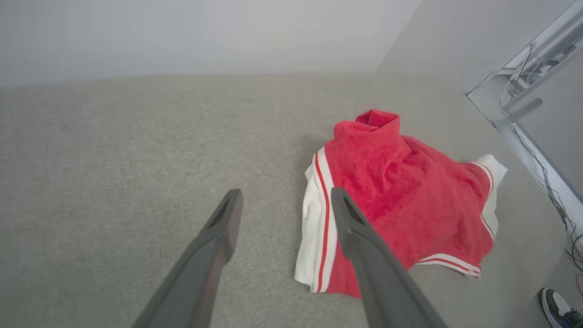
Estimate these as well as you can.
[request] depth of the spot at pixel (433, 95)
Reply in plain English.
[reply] It's roughly 495 mm from the lens.
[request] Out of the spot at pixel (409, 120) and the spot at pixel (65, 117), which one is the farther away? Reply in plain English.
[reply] the spot at pixel (409, 120)
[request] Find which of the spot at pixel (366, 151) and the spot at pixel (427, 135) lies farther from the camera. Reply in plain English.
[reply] The more distant is the spot at pixel (427, 135).
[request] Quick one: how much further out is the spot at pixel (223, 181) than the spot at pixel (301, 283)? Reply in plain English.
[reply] It's 32 mm deeper.
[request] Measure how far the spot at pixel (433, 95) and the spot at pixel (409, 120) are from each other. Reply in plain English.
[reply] That's roughly 158 mm.
